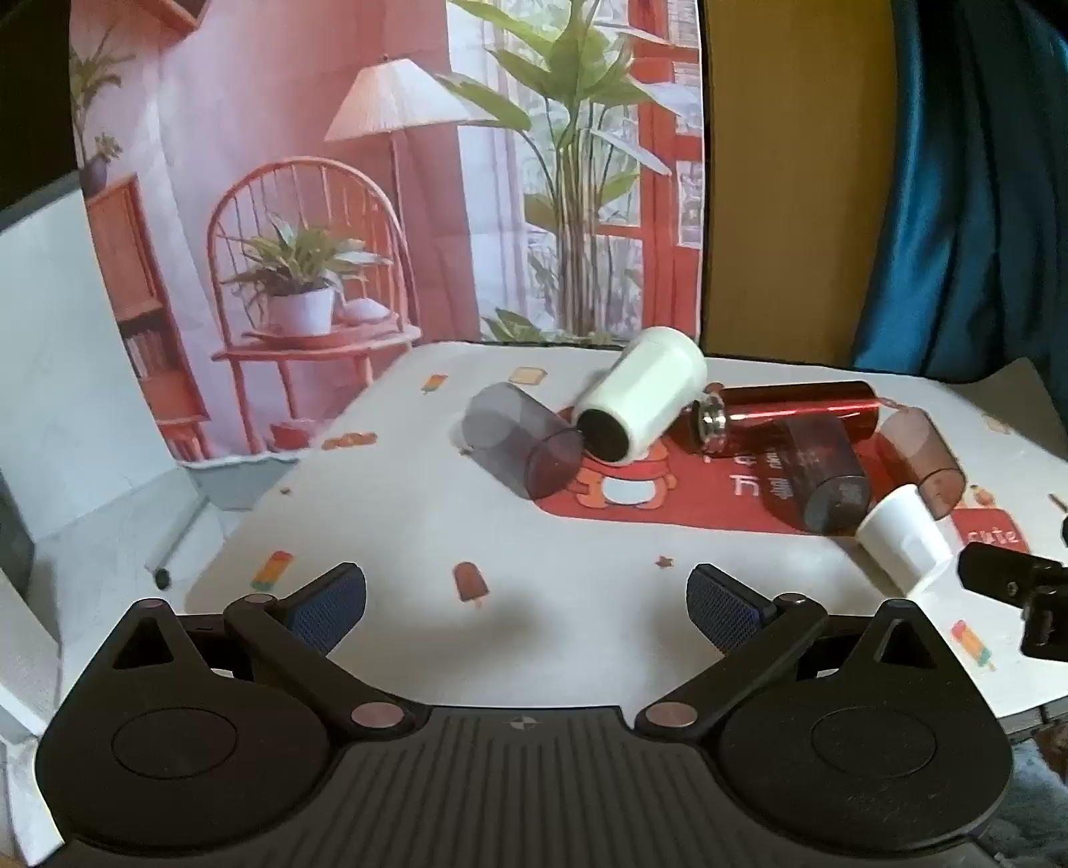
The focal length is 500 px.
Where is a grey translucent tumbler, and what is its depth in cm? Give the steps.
Pixel: (513, 435)
Opposite edges: (470, 402), (571, 480)
Span in the image = √((571 − 470)² + (480 − 402)²) = 128 px
Physical span ≈ 11.1 cm
Depth = focal length × physical span ÷ span in the image = 500 × 11.1 ÷ 128 = 43.4 cm
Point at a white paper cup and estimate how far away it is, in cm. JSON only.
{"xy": [899, 531], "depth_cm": 28.4}
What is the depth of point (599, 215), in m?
0.74
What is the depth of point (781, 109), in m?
0.52
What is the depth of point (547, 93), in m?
0.62
